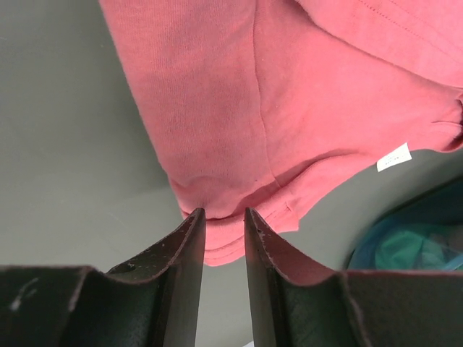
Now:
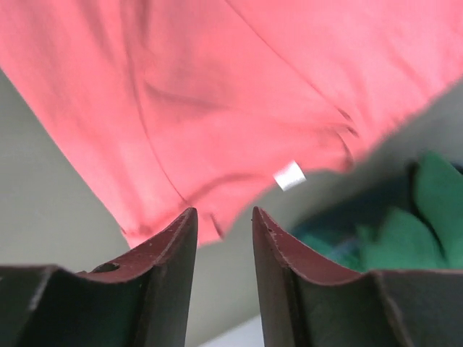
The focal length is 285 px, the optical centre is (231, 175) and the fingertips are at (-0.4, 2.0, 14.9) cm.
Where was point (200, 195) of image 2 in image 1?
[295, 174]
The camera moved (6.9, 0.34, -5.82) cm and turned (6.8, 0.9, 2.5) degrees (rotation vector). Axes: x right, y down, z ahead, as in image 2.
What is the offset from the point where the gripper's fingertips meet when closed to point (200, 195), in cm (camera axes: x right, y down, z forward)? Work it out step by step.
Match in image 1: (295, 174)
Lens distortion: small
Corrected for the turn = (295, 174) rotated by (-6.8, -0.9, -2.5) degrees = (291, 205)
Parallax in x = 291 - 200 = 91 px
Pixels from centre = 291 - 231 = 60 px
Depth = (focal length * move right - pixels from centre * move ahead) / parallax = (285 * 6.9 - 60 * (-5.82)) / 91 = (1966.5 - (-349.2)) / 91 = 2315.7 / 91 = 25.4 cm
Right of the camera = (x - centre x) * depth / focal length = (200 - 231) * 25.4 / 285 = -2.8 cm
Down from the camera = (y - centre y) * depth / focal length = (195 - 175) * 25.4 / 285 = 1.8 cm
Offset = (right, down, depth) - fingertips = (-2.8, 1.8, 25.4) - (-0.4, 2.0, 14.9) = (-2.4, -0.2, 10.5) cm
Between the fingers? no
